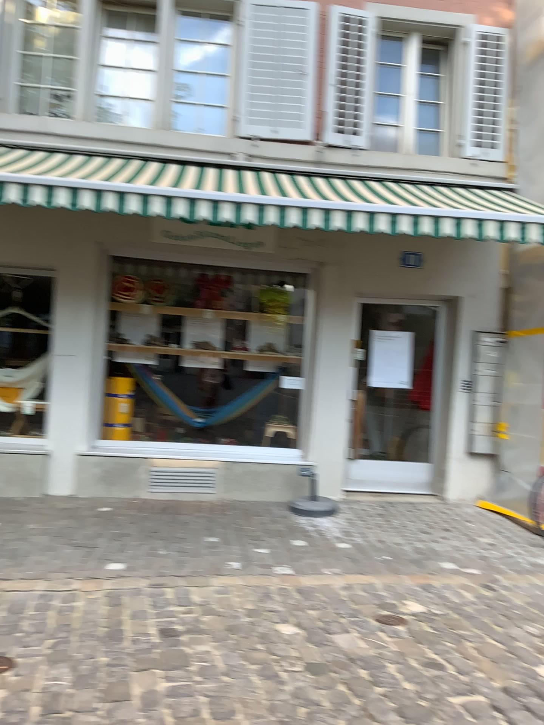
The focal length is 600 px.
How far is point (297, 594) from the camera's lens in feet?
11.9

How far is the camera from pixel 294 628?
10.4ft

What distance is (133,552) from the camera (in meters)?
4.28

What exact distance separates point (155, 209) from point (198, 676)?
3.14 meters

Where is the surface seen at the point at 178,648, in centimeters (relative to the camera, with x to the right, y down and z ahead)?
(-44, 141, 290)

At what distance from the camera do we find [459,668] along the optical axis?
2.82 metres

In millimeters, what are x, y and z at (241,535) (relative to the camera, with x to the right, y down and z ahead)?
(-239, 1438, 4812)

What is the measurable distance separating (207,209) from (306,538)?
267 centimetres

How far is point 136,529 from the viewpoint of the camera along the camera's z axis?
482cm

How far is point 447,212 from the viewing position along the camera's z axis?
15.5 ft

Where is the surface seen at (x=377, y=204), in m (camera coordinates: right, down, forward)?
(0.83, -1.19, 4.77)

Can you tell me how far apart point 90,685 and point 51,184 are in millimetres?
3342

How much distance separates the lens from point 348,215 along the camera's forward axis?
460cm

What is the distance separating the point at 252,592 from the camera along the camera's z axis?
3.64 metres

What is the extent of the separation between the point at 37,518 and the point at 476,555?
3474 millimetres

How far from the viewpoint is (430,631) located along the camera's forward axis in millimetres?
3197

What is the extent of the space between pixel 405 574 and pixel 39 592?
7.58ft
